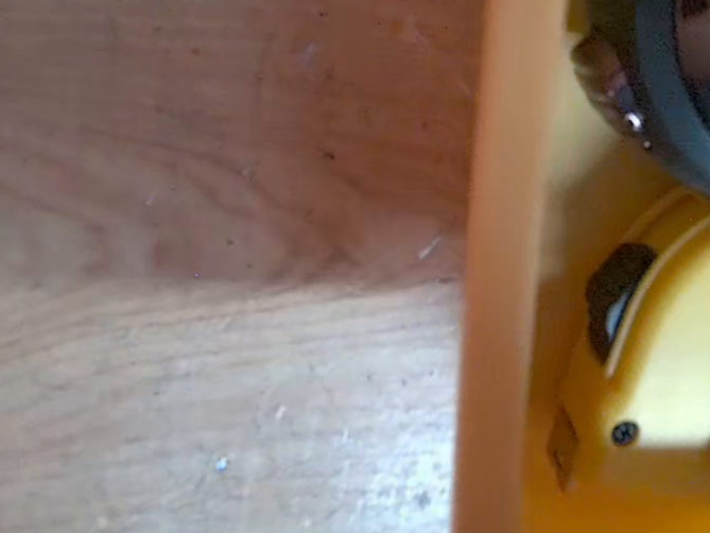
Question: How far does the camera sit from the point at (298, 308)?
Answer: 0.134 meters

Question: Say which is nearer to the lens: the point at (600, 257) or the point at (668, 159).
Answer: the point at (668, 159)

Question: What is the distance between the camera and the point at (192, 398)?
Answer: 0.139 meters

Question: Is the point at (471, 469) nearer than 0.14 meters to the camera or not?
Answer: yep

